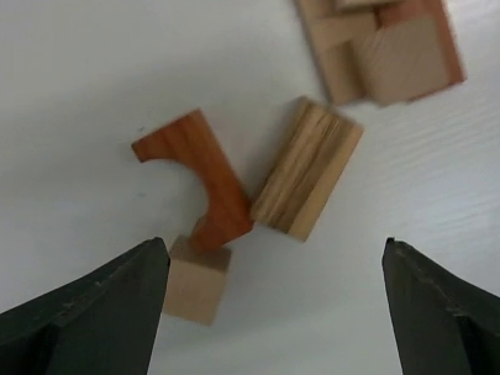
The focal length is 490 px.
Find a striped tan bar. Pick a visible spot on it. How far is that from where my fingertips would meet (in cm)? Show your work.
Where the fingertips would meet: at (272, 250), depth ≈ 14.9 cm
Striped tan bar: at (306, 168), depth ≈ 21.6 cm
Forward = object depth - fingertip depth = 21.6 - 14.9 = 6.7 cm
Right of the fingertips ≈ 1.2 cm
Down from the fingertips ≈ -2.8 cm
Straight-line distance = sqrt(forward^2 + right^2 + down^2) = sqrt(6.7^2 + 1.2^2 + (-2.8)^2) = 7.4 cm
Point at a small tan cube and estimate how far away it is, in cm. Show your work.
Pixel: (198, 280)
Edges: (184, 319), (201, 253)
Size in the image = sqrt((201 - 184)^2 + (319 - 253)^2) = 68 px
True size ≈ 3.2 cm
Distance from the camera = focal length * true size / size in the image = 490 * 3.2 / 68 = 23.1 cm
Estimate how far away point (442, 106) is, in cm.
24.0
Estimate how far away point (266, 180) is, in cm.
22.2
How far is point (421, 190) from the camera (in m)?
0.251
